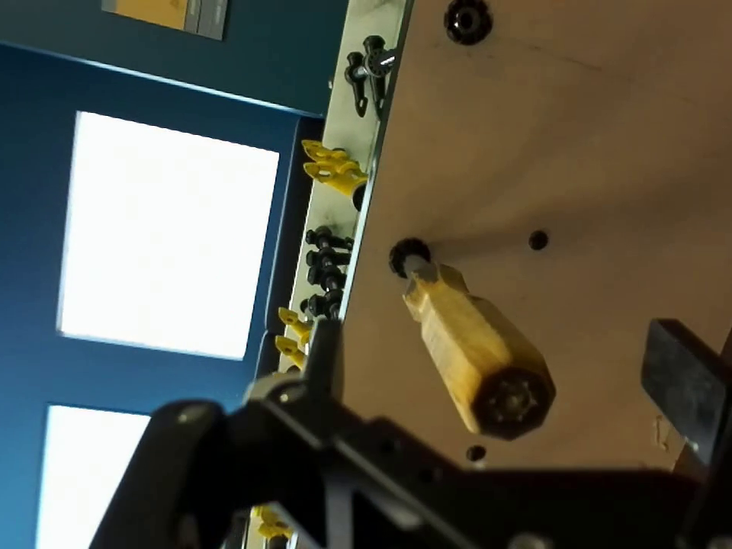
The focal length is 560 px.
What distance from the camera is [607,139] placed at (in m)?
0.364

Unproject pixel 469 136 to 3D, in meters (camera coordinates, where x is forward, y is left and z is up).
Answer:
(0.348, -0.065, 0.086)

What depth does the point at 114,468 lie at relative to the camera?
122.98 inches

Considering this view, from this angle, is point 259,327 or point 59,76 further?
point 259,327

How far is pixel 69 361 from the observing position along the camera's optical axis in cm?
293.0

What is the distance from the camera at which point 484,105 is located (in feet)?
1.130

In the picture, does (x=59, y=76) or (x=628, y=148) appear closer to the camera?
(x=628, y=148)

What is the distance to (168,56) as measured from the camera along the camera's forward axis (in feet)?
5.697

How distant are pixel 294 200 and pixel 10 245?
4.533 feet

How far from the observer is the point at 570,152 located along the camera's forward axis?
363mm

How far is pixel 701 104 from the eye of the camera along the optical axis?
369mm

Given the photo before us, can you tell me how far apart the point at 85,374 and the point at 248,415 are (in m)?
3.221

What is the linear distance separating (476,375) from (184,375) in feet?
10.024

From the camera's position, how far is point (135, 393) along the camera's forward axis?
3.020 m

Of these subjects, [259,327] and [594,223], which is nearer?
[594,223]

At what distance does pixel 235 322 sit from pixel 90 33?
162.9cm

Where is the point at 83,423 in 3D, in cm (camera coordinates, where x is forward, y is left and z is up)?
(303.2, 149.8, -79.4)
